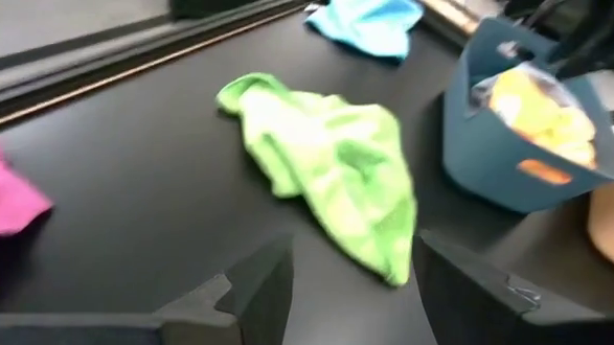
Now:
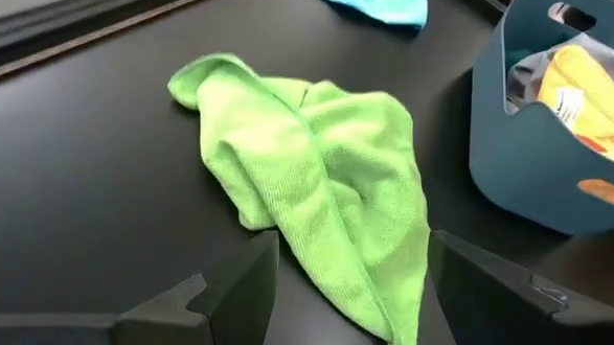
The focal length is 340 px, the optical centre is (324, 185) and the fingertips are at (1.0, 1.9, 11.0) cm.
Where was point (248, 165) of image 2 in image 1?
[284, 149]
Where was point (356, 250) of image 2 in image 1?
[360, 213]
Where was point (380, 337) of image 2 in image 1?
[379, 273]
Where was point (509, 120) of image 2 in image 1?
[467, 122]
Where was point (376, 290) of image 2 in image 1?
[376, 238]
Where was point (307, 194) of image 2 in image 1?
[325, 171]
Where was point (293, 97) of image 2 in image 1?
[312, 105]
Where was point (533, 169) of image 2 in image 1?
[487, 157]
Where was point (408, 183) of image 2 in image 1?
[398, 167]
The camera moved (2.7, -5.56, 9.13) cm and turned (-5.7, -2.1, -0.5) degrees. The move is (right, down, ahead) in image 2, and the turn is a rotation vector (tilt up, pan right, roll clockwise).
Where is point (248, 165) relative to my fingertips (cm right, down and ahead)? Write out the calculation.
In image 1: (284, 149)
Lens distortion: small
Without the rotation = (284, 149) rotated by (5.7, 2.1, 0.5) degrees = (297, 114)
Shift in y = 114 - 165 = -51 px
Pixels from centre = 114 - 185 = -71 px
Depth = (focal length × move down - pixels from centre × move ahead) / shift = (340 × (-5.56) - (-71) × 9.13) / (-51) = (-1890.4 - (-648.23)) / (-51) = -1242.17 / (-51) = 24.4 cm
Right of the camera = (x - centre x) × depth / focal length = (248 - 324) × 24.4 / 340 = -5.5 cm
Down from the camera = (y - centre y) × depth / focal length = (165 - 185) × 24.4 / 340 = -1.4 cm
From the fingertips = (right, down, depth) - fingertips = (-5.5, -1.4, 24.4) - (1.0, 1.9, 11.0) = (-6.5, -3.3, 13.4) cm
Between the fingers? no
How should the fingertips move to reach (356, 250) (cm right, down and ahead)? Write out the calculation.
In image 1: (360, 213)
Lens distortion: small
Without the rotation = (360, 213) rotated by (5.7, 2.1, 0.5) degrees = (372, 180)
Shift in y = 180 - 250 = -70 px
Pixels from centre = 180 - 185 = -5 px
Depth = (focal length × move down - pixels from centre × move ahead) / shift = (340 × (-5.56) - (-5) × 9.13) / (-70) = (-1890.4 - (-45.65)) / (-70) = -1844.75 / (-70) = 26.4 cm
Right of the camera = (x - centre x) × depth / focal length = (356 - 324) × 26.4 / 340 = 2.5 cm
Down from the camera = (y - centre y) × depth / focal length = (250 - 185) × 26.4 / 340 = 5.0 cm
From the fingertips = (right, down, depth) - fingertips = (2.5, 5.0, 26.4) - (1.0, 1.9, 11.0) = (1.5, 3.1, 15.4) cm
Between the fingers? no
